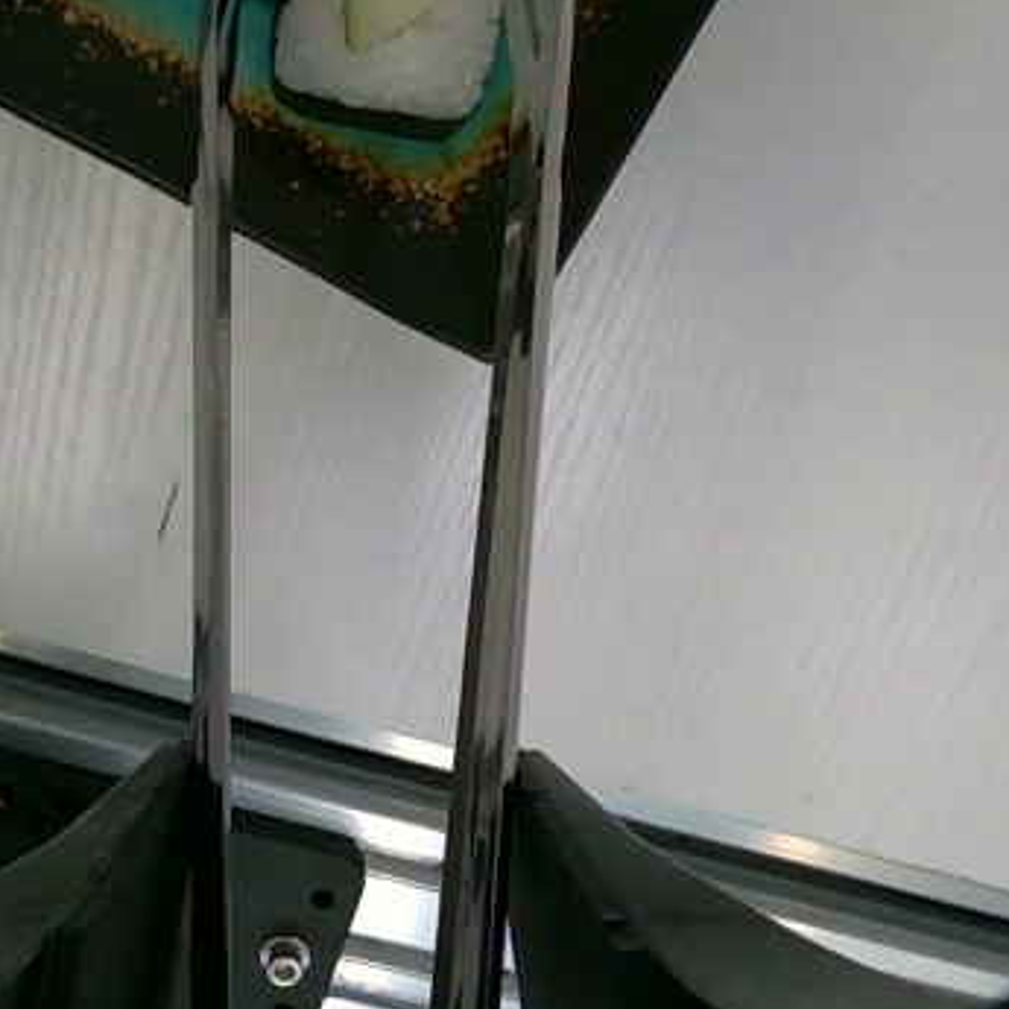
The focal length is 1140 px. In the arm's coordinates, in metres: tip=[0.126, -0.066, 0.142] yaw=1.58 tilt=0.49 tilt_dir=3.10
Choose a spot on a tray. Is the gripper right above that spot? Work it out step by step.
Tray: pixel (308, 191)
Spot straight below the gripper: (349, 508)
Error right in the image ≈ -0.008 m
Error up in the image ≈ 0.072 m
Image right, in the arm's axes = (cos(yaw), sin(yaw)) = (cos(1.58), sin(1.58)) = (-0.009, 1.000)
Image up, in the arm's axes = (-sin(yaw), cos(yaw)) = (-1.000, -0.009)
Move = error right × image right + error up × image up = -0.008 × (-0.009, 1.000) + 0.072 × (-1.000, -0.009) = (-0.072, -0.009) m
New position = tip + move = (0.126, -0.066) + (-0.072, -0.009) = (0.054, -0.075) m
Distance to move = √((-0.072)² + (-0.009)²) = 0.073 m
Lined up (within 0.02 m)? 0.073 ≥ 0.02, so no
